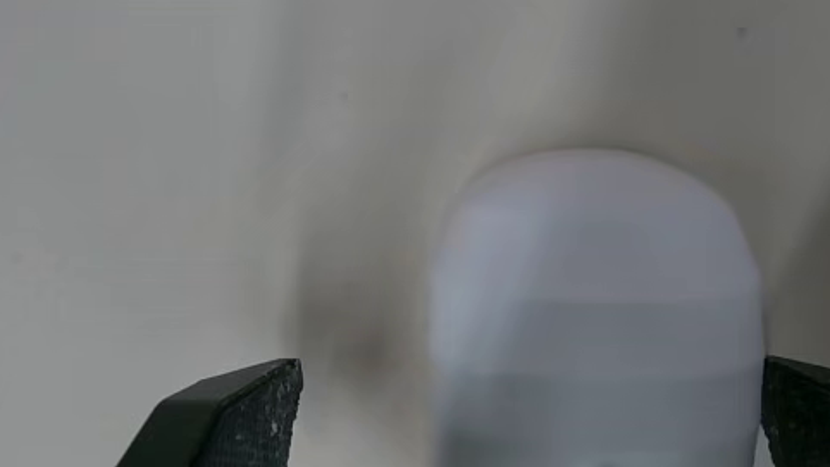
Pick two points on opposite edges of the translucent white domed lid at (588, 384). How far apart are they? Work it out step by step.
Physical span ≈ 4.4 cm
Endpoints: (434, 384), (761, 384)
Apparent span = 761 − 434 = 327 px
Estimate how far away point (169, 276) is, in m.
0.11
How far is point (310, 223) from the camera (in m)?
0.10
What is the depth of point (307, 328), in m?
0.11
